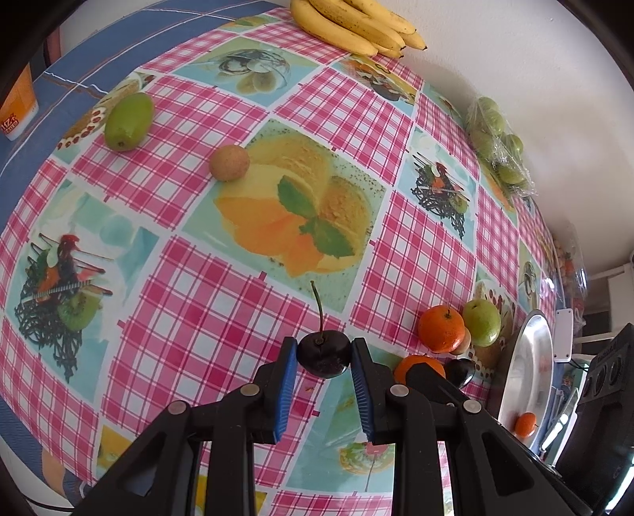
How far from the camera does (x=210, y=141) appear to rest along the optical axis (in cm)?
15.5

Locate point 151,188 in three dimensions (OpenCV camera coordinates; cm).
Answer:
(-11.0, -4.9, 13.1)

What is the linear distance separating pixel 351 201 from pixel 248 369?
0.14 m

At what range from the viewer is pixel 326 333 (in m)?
0.12

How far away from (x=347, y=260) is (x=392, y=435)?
123mm

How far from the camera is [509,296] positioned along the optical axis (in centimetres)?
25.0

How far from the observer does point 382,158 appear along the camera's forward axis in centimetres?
21.1

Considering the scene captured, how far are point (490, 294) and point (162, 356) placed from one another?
0.32 m

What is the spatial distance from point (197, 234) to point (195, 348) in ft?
0.22

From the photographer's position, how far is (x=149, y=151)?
0.445 feet

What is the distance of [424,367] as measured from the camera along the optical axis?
12.9cm

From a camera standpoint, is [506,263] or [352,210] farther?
[506,263]

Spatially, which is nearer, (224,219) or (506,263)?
(224,219)

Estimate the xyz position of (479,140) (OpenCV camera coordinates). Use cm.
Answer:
(25.3, -19.4, 29.0)

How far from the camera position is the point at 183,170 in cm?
14.2

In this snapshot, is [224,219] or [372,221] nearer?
[224,219]

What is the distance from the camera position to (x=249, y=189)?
0.16 m
